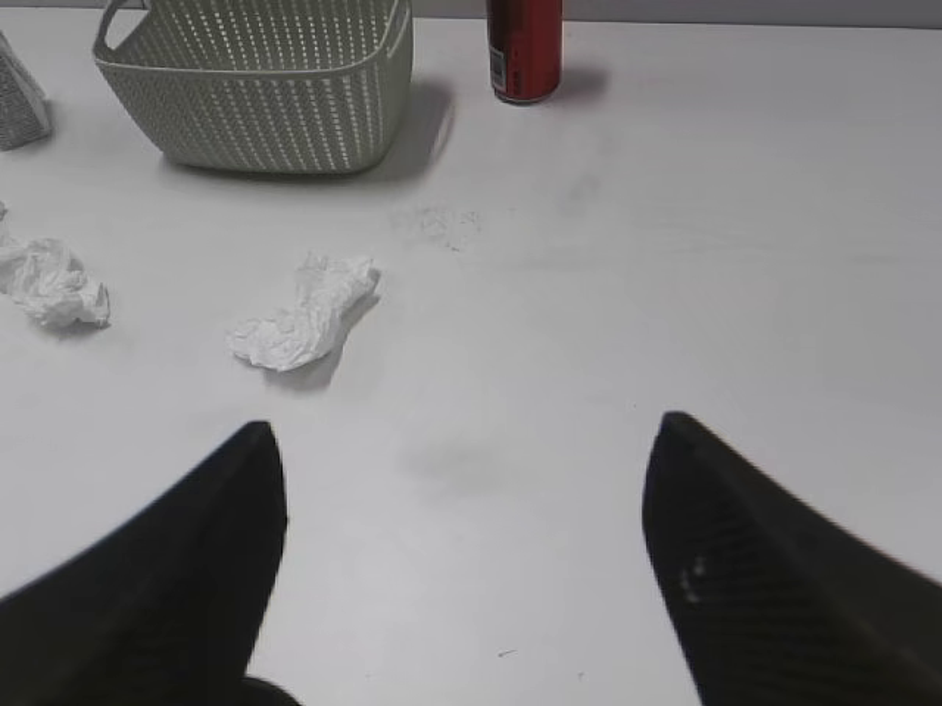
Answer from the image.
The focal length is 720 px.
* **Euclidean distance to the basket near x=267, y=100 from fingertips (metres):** 0.40
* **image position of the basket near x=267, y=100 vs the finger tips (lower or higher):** higher
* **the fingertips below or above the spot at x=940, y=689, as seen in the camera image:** above
